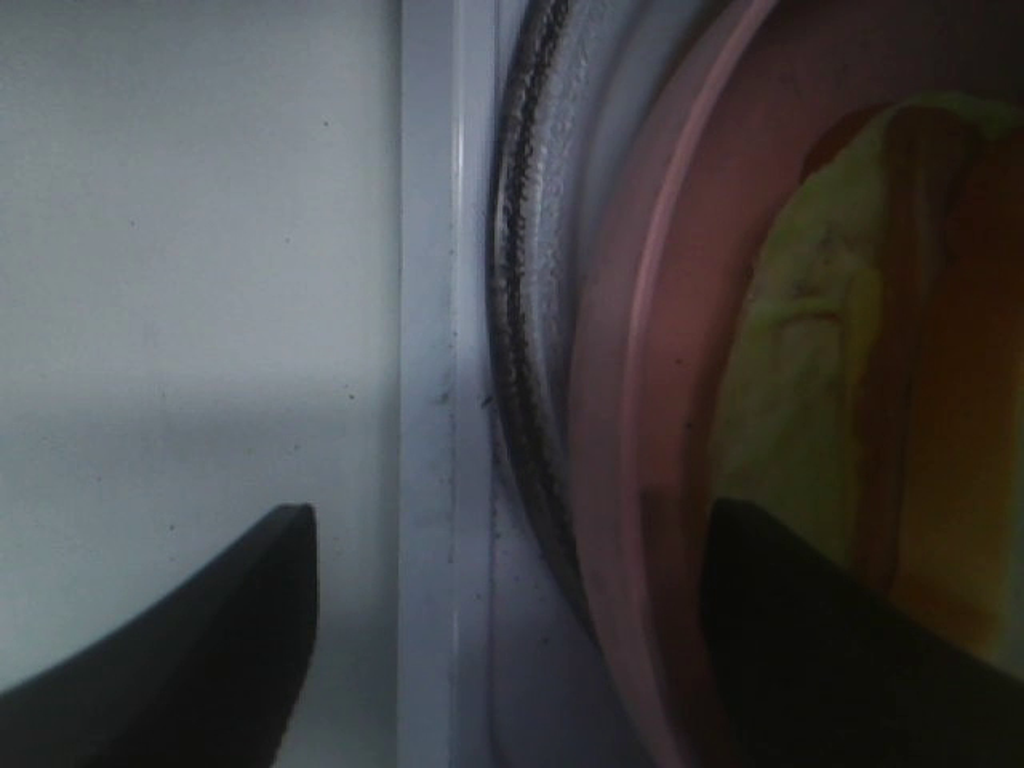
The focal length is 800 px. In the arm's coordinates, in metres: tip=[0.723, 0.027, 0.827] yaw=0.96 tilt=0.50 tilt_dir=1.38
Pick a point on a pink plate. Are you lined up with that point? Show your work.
Pink plate: pixel (780, 68)
Spot straight below the gripper: (401, 470)
Gap right in the image ≈ 0.077 m
Gap up in the image ≈ 0.082 m
Image right, in the arm's axes = (cos(yaw), sin(yaw)) = (cos(0.96), sin(0.96)) = (0.574, 0.819)
Image up, in the arm's axes = (-sin(yaw), cos(yaw)) = (-0.819, 0.574)
Move = gap right · image right + gap up · image up = 0.077 · (0.574, 0.819) + 0.082 · (-0.819, 0.574) = (-0.023, 0.110) m
Goal = tip + move = (0.723, 0.027) + (-0.023, 0.110) = (0.700, 0.137) m
Length of the move = √((-0.023)² + 0.110²) = 0.112 m
Lined up (within 0.02 m)? 0.112 ≥ 0.02, so no
